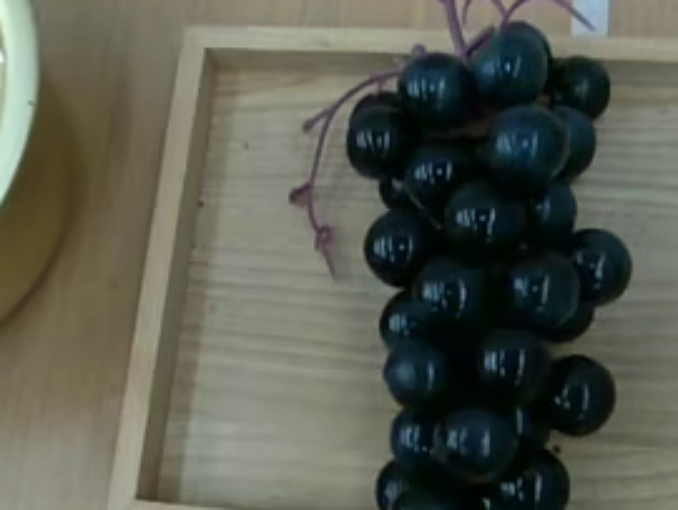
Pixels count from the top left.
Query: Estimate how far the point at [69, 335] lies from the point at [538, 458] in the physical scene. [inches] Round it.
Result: Roughly 6 in.
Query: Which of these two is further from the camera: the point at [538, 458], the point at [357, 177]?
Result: The point at [357, 177].
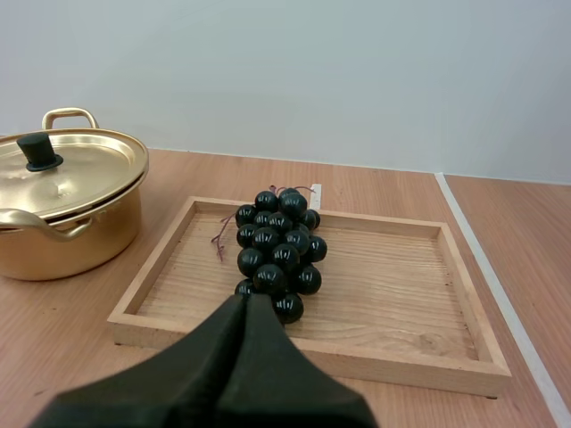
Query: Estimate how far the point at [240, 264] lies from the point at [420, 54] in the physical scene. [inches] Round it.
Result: Roughly 12 in.
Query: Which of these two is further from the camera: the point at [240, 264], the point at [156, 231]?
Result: The point at [156, 231].
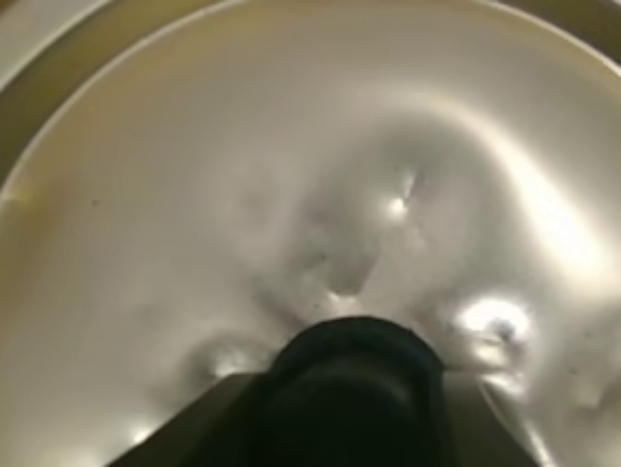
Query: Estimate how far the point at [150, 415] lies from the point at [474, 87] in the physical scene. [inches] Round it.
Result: Roughly 3 in.
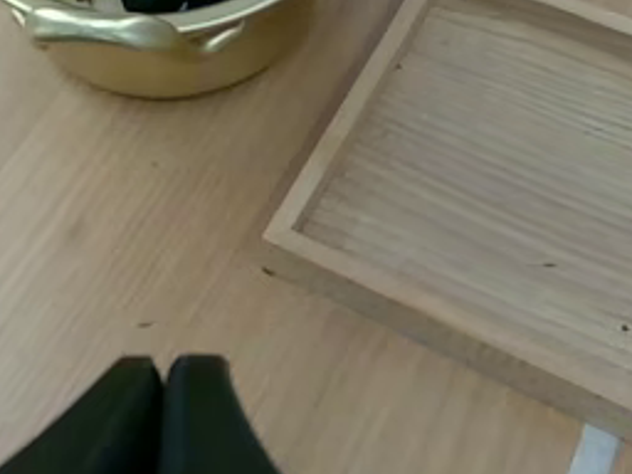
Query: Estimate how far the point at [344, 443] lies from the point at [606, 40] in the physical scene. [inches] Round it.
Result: Roughly 8 in.
